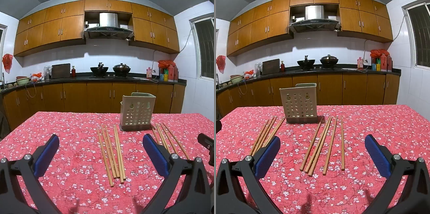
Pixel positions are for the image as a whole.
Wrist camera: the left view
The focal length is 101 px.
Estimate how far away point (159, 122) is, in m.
0.454
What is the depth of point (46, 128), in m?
0.393
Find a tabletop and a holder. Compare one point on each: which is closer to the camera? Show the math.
Tabletop: at (68, 125), depth ≈ 43.6 cm
Holder: at (137, 111), depth ≈ 36.9 cm
Compare the depths: 36.9 < 43.6
Closer: holder
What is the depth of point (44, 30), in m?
1.287
